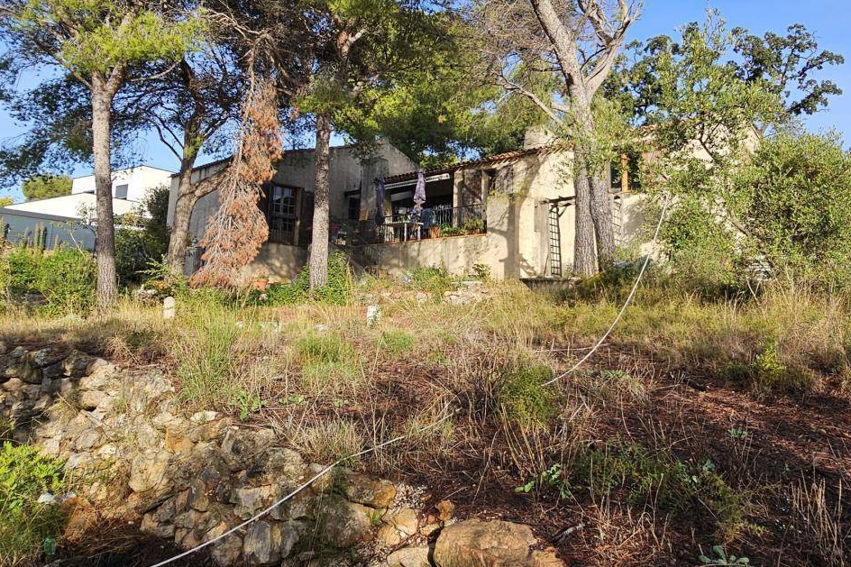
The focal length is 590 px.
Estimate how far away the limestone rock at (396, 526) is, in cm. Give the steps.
Edges: (380, 527), (419, 527)
True size ≈ 24.3 cm
Apparent size = 419 - 380 = 39 px
Depth = focal length × true size / apparent size = 590 × 24.3 / 39 = 367.6 cm
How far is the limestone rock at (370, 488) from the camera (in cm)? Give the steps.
Edges: (337, 481), (396, 495)
True size ≈ 40.1 cm
Apparent size = √((396 - 337)² + (495 - 481)²) = 61 px
Depth = focal length × true size / apparent size = 590 × 40.1 / 61 = 387.9 cm
